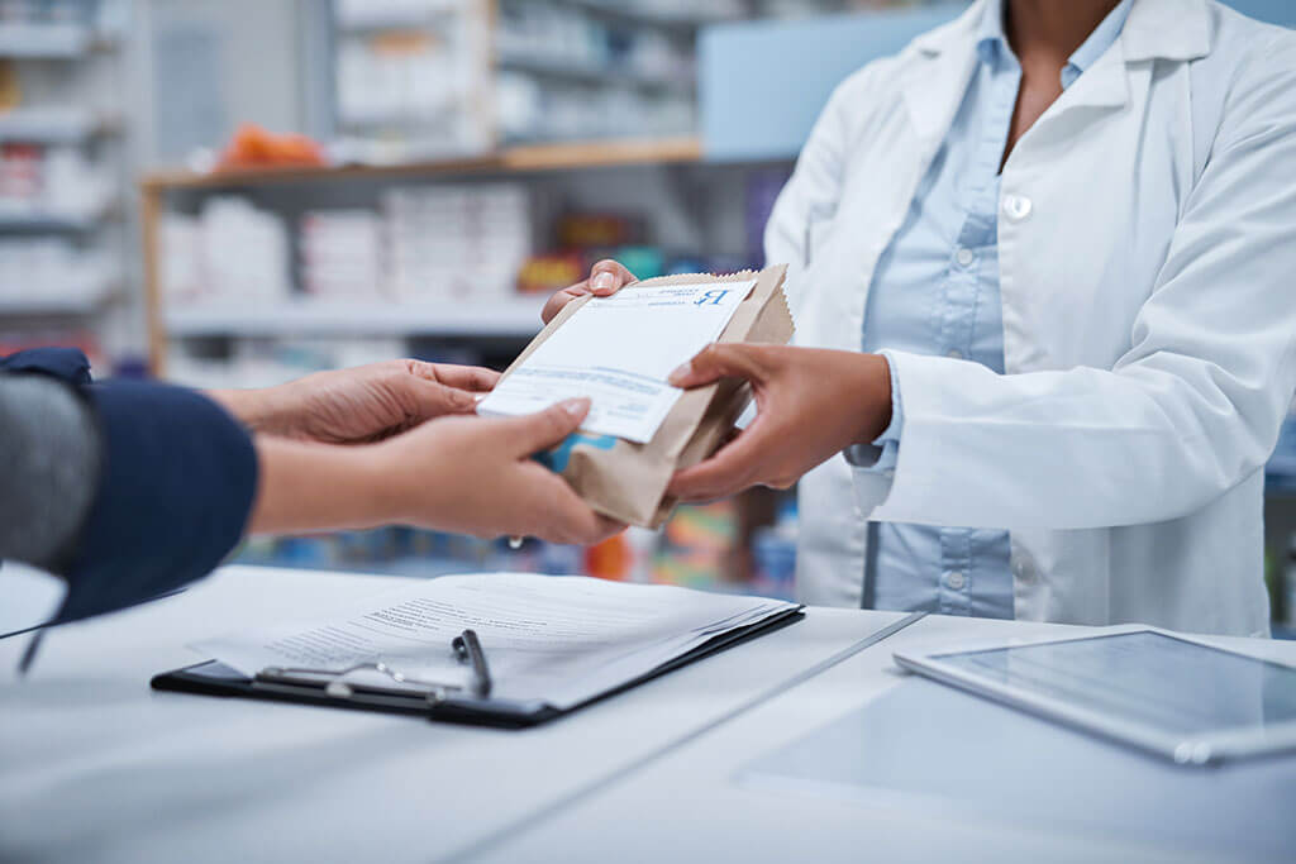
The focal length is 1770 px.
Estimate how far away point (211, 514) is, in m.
0.864
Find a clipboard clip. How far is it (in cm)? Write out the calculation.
Position in the image: (406, 682)
Edges: (253, 682), (489, 671)
Apparent size = sqrt((489 - 253)^2 + (682 - 671)^2) = 236 px
True size: about 12.9 cm
Depth = focal length * true size / apparent size = 1770 * 12.9 / 236 = 96.8 cm
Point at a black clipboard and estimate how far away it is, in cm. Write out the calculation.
Position in the image: (436, 705)
Edges: (156, 690), (804, 616)
Apparent size = sqrt((804 - 156)^2 + (690 - 616)^2) = 652 px
True size: about 35.2 cm
Depth = focal length * true size / apparent size = 1770 * 35.2 / 652 = 95.6 cm
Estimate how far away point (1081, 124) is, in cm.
131.3
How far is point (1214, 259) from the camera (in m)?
1.176
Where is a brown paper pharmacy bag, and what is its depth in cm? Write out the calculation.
Position in the image: (686, 423)
Edges: (590, 505), (785, 267)
Apparent size = sqrt((785 - 590)^2 + (505 - 267)^2) = 308 px
True size: about 17.6 cm
Depth = focal length * true size / apparent size = 1770 * 17.6 / 308 = 101.1 cm
